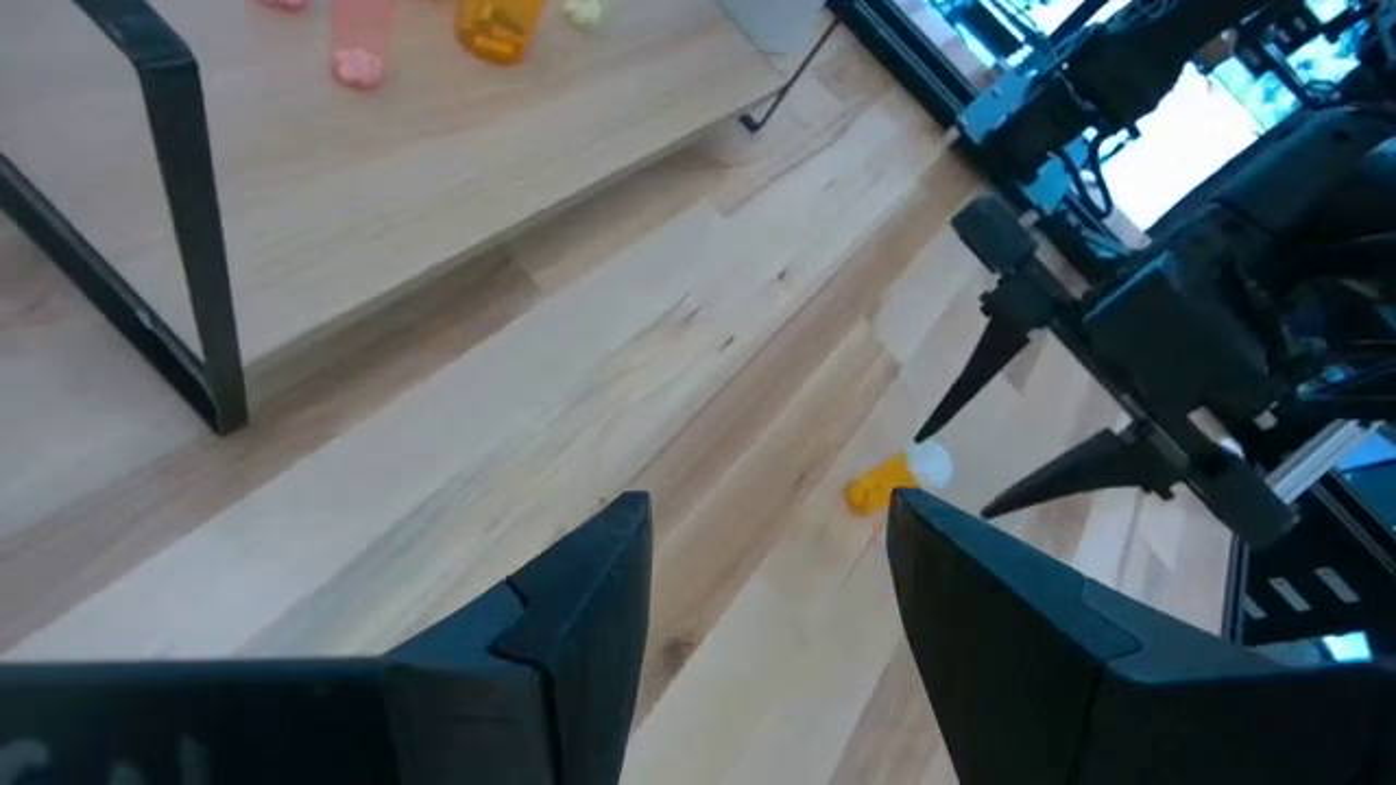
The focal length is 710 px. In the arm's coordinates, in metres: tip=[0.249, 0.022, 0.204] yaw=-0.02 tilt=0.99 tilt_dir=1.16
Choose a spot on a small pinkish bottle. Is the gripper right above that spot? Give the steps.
Small pinkish bottle: pixel (365, 33)
Spot straight below the gripper: (454, 697)
Offset right in the image: about -0.098 m
Offset up in the image: about 0.241 m
Image right, in the arm's axes = (cos(yaw), sin(yaw)) = (cos(-0.02), sin(-0.02)) = (1.000, -0.020)
Image up, in the arm's axes = (-sin(yaw), cos(yaw)) = (0.020, 1.000)
Move = offset right * image right + offset up * image up = -0.098 * (1.000, -0.020) + 0.241 * (0.020, 1.000) = (-0.093, 0.243) m
New position = tip + move = (0.249, 0.022) + (-0.093, 0.243) = (0.156, 0.265) m
Distance to move = sqrt((-0.093)^2 + 0.243^2) = 0.260 m
Lined up (within 0.02 m)? 0.260 >= 0.02, so no
